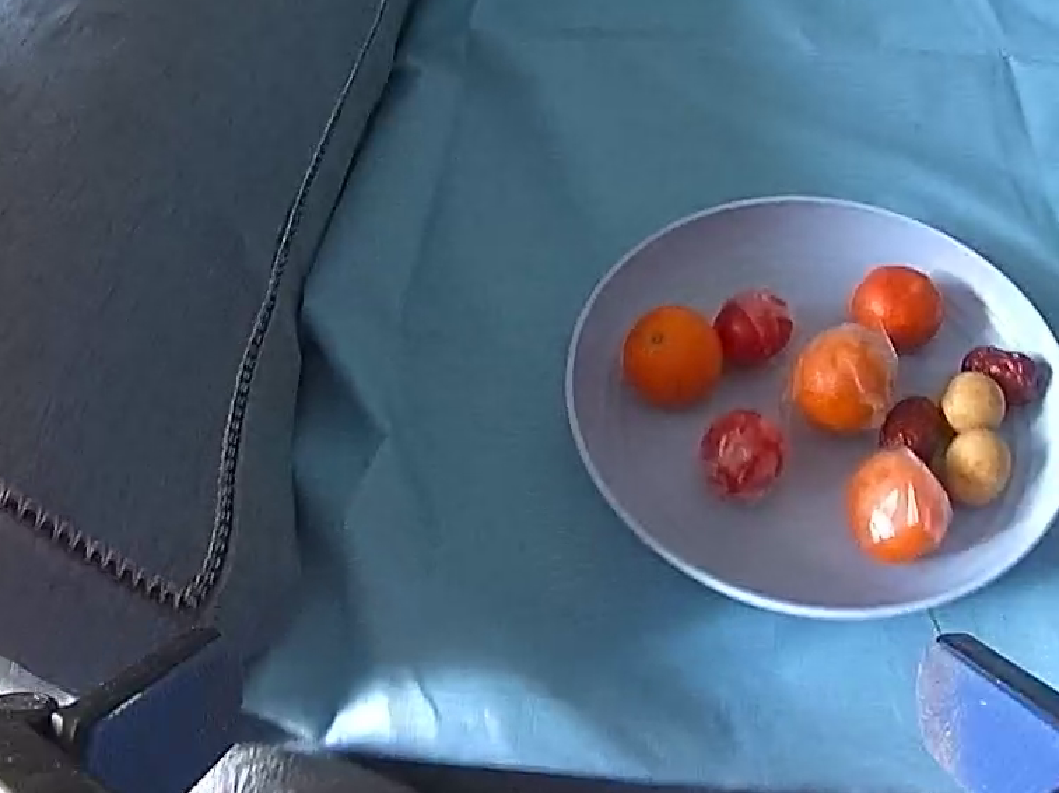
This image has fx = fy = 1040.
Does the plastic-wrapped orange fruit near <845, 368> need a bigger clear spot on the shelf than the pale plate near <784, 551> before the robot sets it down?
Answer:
No.
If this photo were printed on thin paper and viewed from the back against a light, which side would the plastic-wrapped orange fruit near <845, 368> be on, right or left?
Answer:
Left.
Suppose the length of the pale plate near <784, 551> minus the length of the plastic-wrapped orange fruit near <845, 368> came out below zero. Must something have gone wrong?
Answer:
Yes.
